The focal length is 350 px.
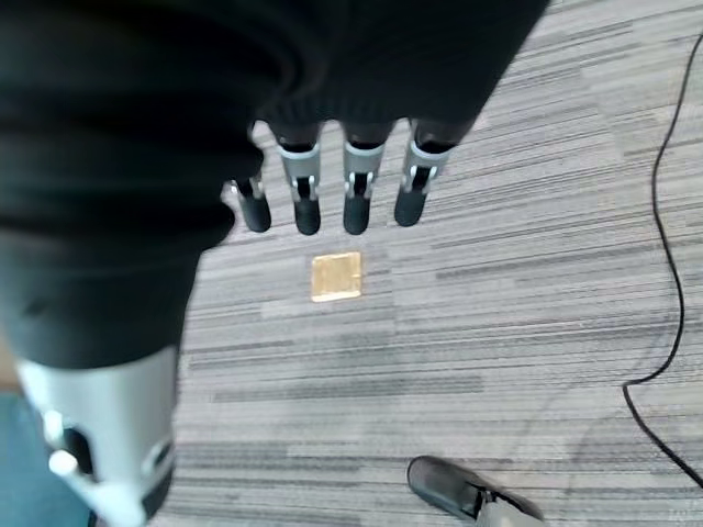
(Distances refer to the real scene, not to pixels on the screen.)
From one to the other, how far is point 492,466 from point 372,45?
2.002ft

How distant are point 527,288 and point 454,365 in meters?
0.185

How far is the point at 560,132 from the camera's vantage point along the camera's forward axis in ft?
2.274

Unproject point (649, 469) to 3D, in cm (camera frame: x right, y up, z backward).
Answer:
(43.7, -26.3, -47.6)

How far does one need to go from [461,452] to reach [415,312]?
0.237 metres

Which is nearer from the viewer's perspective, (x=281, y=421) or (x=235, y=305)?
(x=281, y=421)

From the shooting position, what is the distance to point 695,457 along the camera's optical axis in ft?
1.527

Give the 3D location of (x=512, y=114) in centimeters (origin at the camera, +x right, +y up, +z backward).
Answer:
(37.9, 35.3, -74.3)

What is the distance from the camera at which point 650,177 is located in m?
0.608

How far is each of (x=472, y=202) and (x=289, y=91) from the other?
2.268 feet

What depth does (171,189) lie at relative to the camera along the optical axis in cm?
6.3

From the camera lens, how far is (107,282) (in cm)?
6.3

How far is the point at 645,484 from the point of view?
472mm

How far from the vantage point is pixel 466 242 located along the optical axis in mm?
663

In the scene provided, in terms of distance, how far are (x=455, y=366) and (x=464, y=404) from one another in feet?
0.201

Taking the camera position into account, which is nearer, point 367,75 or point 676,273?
point 367,75

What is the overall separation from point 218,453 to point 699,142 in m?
1.040

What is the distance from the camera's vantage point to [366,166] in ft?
0.464

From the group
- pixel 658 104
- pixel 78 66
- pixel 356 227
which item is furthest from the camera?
pixel 658 104

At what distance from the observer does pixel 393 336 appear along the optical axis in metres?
0.636

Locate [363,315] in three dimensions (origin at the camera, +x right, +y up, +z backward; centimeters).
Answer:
(5.4, -6.9, -67.0)

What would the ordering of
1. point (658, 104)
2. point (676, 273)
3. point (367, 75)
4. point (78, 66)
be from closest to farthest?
point (78, 66), point (367, 75), point (676, 273), point (658, 104)

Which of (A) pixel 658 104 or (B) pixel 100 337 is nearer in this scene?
(B) pixel 100 337
